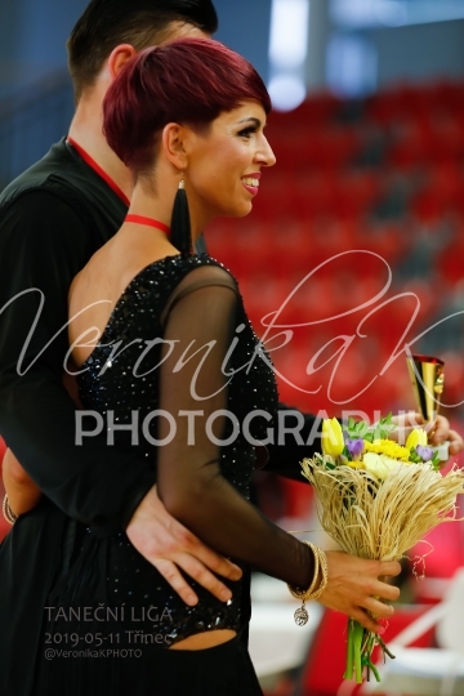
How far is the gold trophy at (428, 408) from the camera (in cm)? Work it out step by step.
Edge pixels: (431, 356), (437, 458)
Real size ≈ 14.4 cm
Size in pixels = √((437 − 431)² + (458 − 356)²) = 102 px
Focal length ≈ 3700 px
Distance = focal length × real size ÷ size in pixels = 3700 × 14.4 ÷ 102 = 522.4 cm
